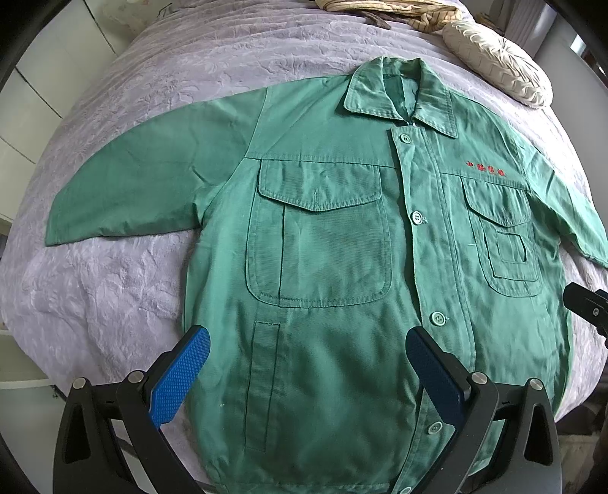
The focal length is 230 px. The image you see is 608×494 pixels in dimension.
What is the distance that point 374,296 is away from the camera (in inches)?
8.11

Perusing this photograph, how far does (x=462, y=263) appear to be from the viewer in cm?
22.0

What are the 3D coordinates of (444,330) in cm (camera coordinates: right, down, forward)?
(12.7, 6.5, 18.2)

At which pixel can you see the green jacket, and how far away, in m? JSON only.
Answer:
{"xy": [342, 266], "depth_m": 0.223}

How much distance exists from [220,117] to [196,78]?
0.560ft

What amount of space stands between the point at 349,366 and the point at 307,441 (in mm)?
86

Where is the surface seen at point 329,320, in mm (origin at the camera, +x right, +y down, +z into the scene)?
(20, 54, 201)

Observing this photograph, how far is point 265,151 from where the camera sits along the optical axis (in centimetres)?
25.9

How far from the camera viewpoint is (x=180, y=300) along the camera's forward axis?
22.4 centimetres

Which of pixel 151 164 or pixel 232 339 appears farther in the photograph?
pixel 151 164

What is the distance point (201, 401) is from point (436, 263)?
27.4cm

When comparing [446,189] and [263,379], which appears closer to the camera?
[263,379]

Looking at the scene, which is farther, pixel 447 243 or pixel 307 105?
pixel 307 105

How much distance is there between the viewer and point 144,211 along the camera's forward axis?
9.54 inches

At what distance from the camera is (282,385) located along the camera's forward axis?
0.615ft

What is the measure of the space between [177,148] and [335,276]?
0.276 metres

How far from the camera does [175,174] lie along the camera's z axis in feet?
0.835

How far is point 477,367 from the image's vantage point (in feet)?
0.529
